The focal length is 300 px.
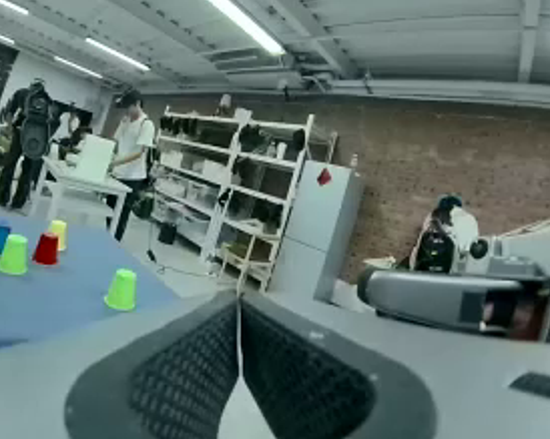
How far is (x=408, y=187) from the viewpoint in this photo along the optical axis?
10.409 feet

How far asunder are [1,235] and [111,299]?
334 mm

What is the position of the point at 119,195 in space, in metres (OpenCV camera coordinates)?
(-1.214, -0.150, 2.196)

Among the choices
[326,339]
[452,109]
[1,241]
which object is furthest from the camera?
[452,109]

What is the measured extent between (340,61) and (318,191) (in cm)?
155.9

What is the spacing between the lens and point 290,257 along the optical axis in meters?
3.195

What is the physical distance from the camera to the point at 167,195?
446.3 cm

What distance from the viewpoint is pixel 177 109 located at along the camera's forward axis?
5153mm

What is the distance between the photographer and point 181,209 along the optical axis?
4190 millimetres

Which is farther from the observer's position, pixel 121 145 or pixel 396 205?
pixel 396 205

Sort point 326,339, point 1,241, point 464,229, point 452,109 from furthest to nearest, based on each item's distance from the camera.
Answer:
point 452,109, point 464,229, point 1,241, point 326,339

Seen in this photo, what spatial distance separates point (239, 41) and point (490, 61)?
9.812 ft

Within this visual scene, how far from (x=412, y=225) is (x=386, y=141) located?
0.980m

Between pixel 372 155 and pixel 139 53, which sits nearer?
pixel 372 155

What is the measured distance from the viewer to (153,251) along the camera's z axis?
3.481m

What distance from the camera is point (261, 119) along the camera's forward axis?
4.259 m

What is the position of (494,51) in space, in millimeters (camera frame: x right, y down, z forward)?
(2179, -1466, 2328)

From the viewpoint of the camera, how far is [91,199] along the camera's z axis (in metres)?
2.359

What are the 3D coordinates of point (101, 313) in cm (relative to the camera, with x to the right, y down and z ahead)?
(-37.6, 22.7, 62.1)

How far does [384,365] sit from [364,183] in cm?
345.7

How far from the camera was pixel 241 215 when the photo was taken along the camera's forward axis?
12.496 ft

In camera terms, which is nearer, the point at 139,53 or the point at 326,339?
the point at 326,339

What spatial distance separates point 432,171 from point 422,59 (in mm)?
1227
